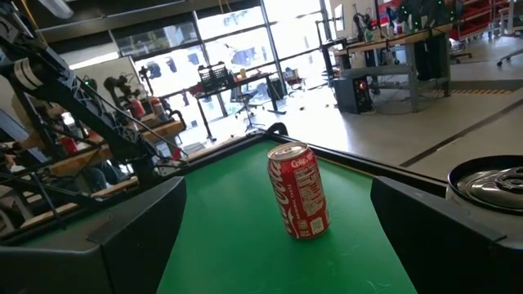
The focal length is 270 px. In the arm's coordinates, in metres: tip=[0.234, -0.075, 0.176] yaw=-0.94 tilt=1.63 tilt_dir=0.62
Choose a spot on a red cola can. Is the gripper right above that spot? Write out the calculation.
Red cola can: pixel (298, 192)
Where the gripper would land: below the picture
Error right in the picture ≈ 0.008 m
Error up in the picture ≈ 0.196 m
Picture right, in the arm's axes = (cos(yaw), sin(yaw)) = (cos(-0.94), sin(-0.94)) = (0.590, -0.808)
Picture up, in the arm's axes = (-sin(yaw), cos(yaw)) = (0.808, 0.590)
Move = error right * picture right + error up * picture up = 0.008 * (0.590, -0.808) + 0.196 * (0.808, 0.590) = (0.163, 0.109) m
New position = tip + move = (0.234, -0.075) + (0.163, 0.109) = (0.397, 0.034) m
Length of the move = sqrt(0.163^2 + 0.109^2) = 0.196 m
Lined up (within 0.02 m)? 0.196 >= 0.02, so no
